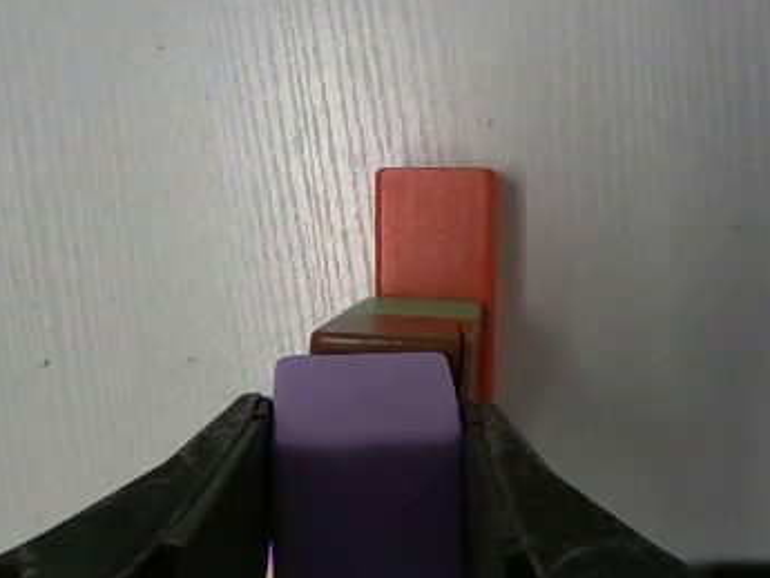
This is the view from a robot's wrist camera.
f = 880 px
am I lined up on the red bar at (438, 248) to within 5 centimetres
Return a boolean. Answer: true
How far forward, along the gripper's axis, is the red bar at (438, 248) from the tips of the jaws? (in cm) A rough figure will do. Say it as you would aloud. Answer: seven centimetres
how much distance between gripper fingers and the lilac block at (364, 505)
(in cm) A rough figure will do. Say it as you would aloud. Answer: two centimetres
